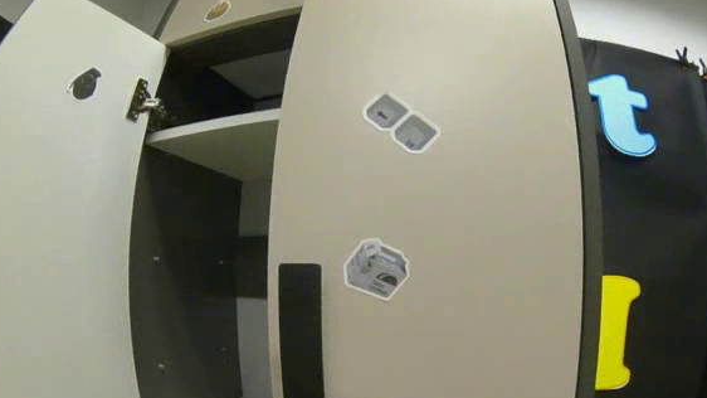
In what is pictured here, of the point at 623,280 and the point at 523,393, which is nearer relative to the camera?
the point at 523,393

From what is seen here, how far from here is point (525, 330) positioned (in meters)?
0.283

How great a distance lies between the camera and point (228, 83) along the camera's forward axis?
0.667m

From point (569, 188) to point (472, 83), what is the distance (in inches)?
5.36

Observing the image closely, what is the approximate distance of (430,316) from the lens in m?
0.301

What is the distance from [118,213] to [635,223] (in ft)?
3.487

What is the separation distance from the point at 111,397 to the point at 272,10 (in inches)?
21.46

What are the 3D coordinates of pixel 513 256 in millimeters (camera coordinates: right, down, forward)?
(127, 49, 299)

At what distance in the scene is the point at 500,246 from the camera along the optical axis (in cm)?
30.3

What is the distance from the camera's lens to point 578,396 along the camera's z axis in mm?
259

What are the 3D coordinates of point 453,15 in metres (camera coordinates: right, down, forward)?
(0.090, -0.217, 0.366)

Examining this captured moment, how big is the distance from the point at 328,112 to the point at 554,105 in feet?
0.660

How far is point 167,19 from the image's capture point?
50.4 cm

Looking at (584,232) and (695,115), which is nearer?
(584,232)

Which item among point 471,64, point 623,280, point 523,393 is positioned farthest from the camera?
point 623,280

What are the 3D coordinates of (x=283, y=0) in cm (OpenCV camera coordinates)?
(-9.9, -29.1, 45.6)

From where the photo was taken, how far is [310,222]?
33.8 cm

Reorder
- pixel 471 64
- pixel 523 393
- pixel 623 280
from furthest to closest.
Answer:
pixel 623 280 > pixel 471 64 > pixel 523 393

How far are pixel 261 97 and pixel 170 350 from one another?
0.529m

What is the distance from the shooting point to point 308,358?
29.0 centimetres

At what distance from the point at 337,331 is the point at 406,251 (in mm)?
94

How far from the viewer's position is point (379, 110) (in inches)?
13.84

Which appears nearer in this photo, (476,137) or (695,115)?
(476,137)
